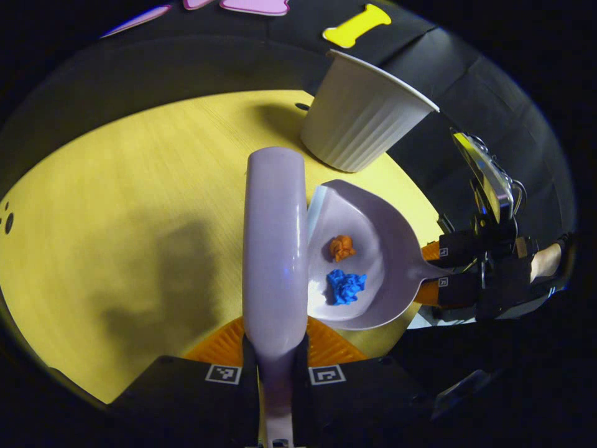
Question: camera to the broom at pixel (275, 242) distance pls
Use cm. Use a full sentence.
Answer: The broom at pixel (275, 242) appears at a camera distance of 10.5 centimetres.

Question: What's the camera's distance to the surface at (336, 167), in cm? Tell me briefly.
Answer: The surface at (336, 167) sits 32.7 centimetres from the camera.

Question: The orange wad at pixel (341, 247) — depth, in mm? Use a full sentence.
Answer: The orange wad at pixel (341, 247) lies at roughly 235 millimetres from the camera.

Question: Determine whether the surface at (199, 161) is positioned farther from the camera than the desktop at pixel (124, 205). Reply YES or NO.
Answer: YES

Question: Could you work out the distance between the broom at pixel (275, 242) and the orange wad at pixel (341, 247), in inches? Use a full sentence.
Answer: A straight line from the broom at pixel (275, 242) to the orange wad at pixel (341, 247) would be 5.8 inches long.

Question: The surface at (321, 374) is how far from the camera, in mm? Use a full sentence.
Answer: Looking through the camera, the surface at (321, 374) is about 61 millimetres away.

